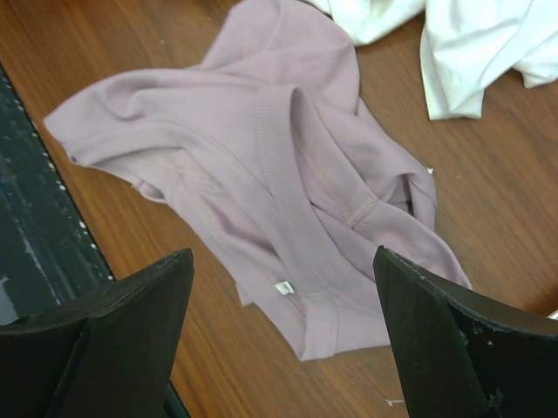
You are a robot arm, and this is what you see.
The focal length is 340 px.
Input: How much distance separates the camera from the white garment @ column 475, row 39?
Output: About 0.216 metres
Input: Sighting down the gripper, is the white garment @ column 475, row 39 within 0.05 metres of that line?
Output: Nope
